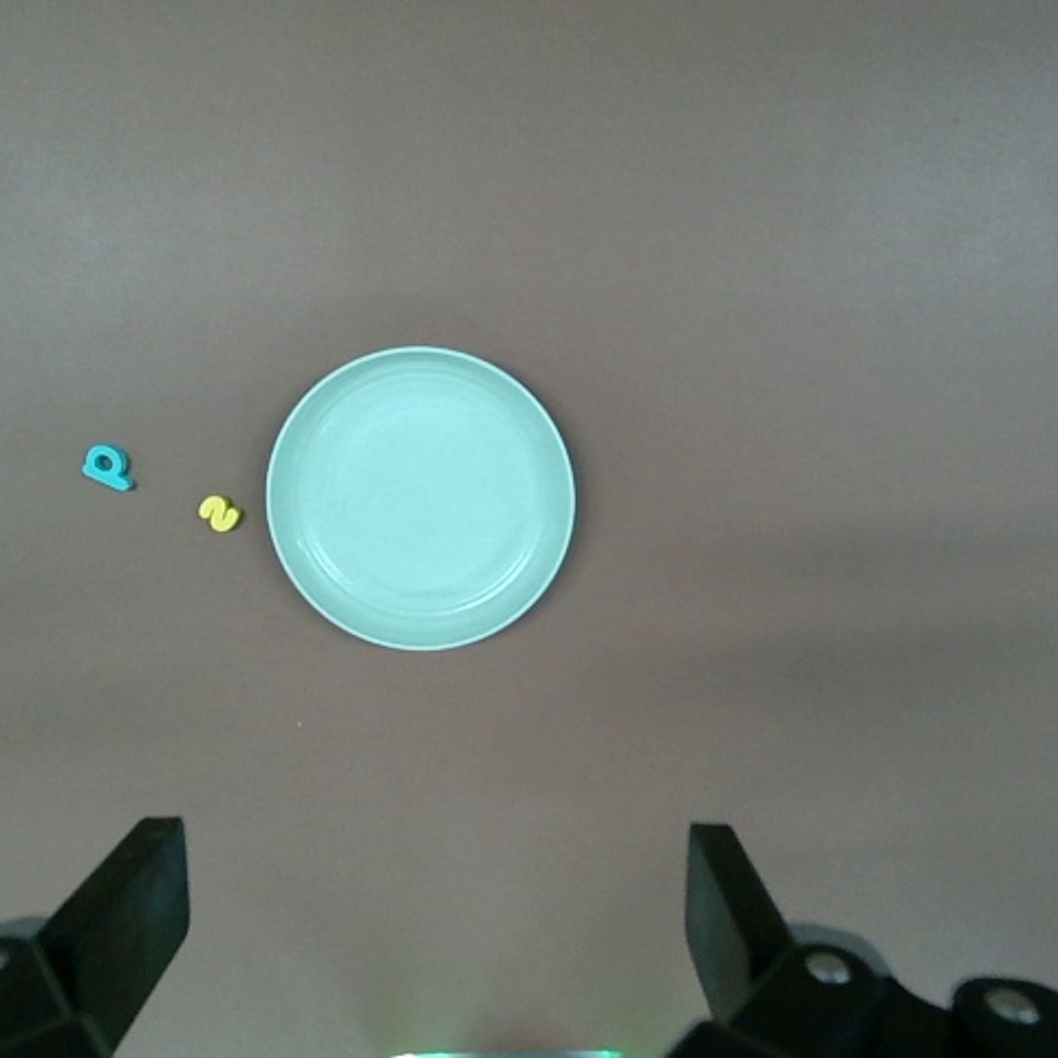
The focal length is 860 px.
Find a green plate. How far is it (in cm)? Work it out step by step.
Location: (419, 483)
Endpoints: (267, 498), (574, 498)
Apparent span = 574 - 267 = 307 px
Actual span: about 19.8 cm
Distance = focal length * actual span / apparent span = 860 * 19.8 / 307 = 55.5 cm
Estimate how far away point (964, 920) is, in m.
0.641
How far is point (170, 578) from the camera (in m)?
0.586
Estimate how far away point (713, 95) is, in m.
0.521
